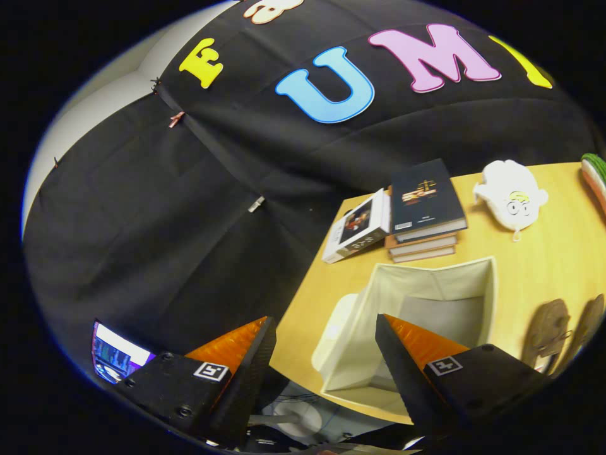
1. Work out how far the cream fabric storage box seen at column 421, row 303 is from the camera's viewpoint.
34.0 centimeters.
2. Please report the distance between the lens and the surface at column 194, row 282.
81.2 centimeters.
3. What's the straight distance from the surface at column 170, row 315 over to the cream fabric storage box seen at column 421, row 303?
95.3 centimeters.
